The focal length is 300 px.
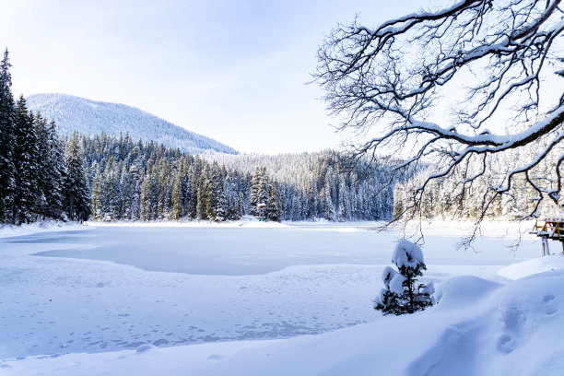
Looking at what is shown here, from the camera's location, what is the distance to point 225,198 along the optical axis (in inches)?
2522

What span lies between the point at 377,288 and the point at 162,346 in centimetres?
710

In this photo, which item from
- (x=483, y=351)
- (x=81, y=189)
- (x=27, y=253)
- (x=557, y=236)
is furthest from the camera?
(x=81, y=189)

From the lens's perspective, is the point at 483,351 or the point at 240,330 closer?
the point at 483,351

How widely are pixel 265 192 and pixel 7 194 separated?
43.9 meters

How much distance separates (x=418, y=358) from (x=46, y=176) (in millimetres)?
47052

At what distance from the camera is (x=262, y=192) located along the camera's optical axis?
65.6 meters

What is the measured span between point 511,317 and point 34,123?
48.6m

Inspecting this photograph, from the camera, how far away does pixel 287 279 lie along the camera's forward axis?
37.4 feet

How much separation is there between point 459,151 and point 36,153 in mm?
41365

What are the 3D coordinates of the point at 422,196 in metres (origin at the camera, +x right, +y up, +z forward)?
(2.69, -0.17, 5.68)

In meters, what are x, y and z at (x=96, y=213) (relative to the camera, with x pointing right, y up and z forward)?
(-45.86, -6.26, 73.31)

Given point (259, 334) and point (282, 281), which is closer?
point (259, 334)

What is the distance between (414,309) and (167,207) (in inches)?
2914

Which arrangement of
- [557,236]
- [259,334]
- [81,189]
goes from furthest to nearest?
[81,189], [557,236], [259,334]

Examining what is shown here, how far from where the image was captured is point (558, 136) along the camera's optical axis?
4070 millimetres

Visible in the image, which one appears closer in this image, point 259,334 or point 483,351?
point 483,351

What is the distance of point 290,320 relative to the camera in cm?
710

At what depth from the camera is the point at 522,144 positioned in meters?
4.05

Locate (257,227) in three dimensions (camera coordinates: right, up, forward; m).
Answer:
(-4.68, -7.50, 56.88)

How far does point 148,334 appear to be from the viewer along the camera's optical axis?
6.12m

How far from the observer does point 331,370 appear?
93.4 inches

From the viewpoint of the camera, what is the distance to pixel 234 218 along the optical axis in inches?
2576
